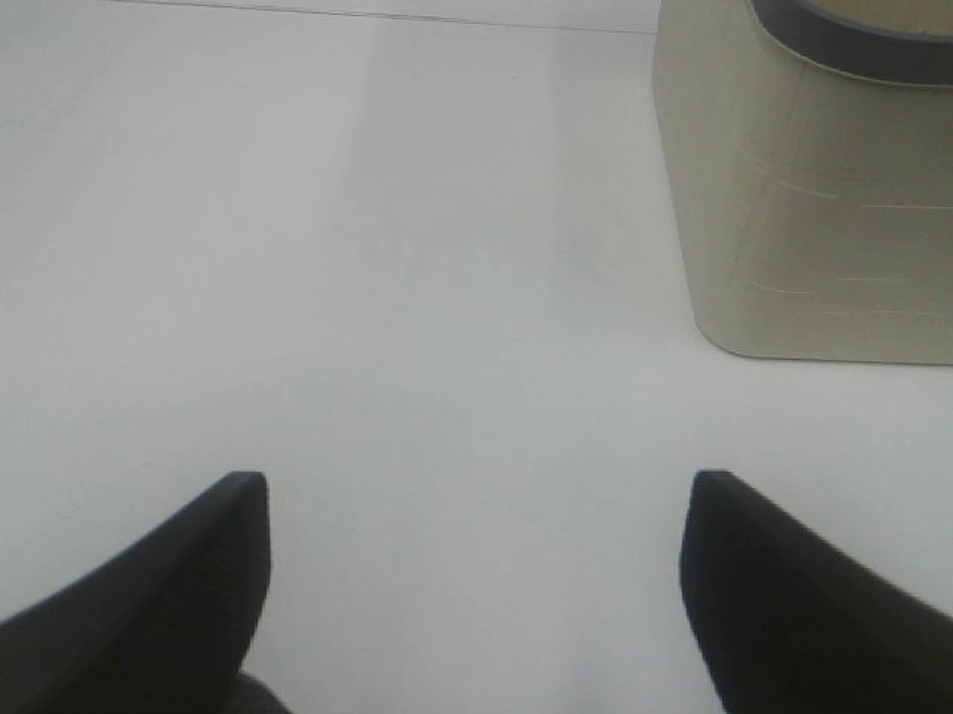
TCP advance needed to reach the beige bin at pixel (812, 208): 23.7 centimetres
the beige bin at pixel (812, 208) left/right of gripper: right
